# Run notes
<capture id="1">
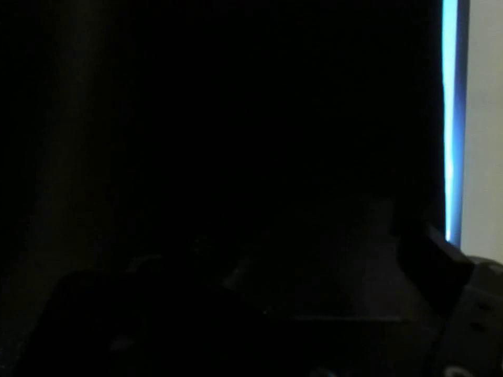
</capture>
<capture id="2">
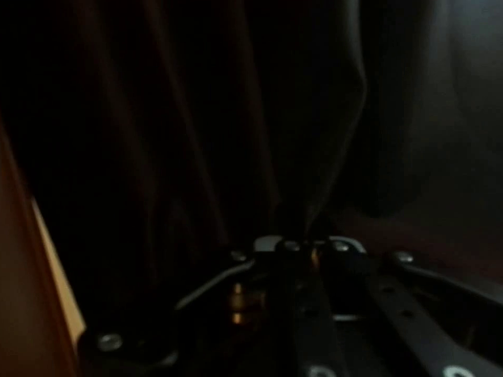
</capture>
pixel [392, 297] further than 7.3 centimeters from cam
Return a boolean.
True

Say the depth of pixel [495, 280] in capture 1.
11.4 centimeters

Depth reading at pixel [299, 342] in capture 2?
7.7 centimeters

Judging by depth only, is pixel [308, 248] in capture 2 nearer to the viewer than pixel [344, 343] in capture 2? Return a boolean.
False

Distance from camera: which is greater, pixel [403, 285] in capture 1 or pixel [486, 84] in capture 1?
Pixel [486, 84] in capture 1

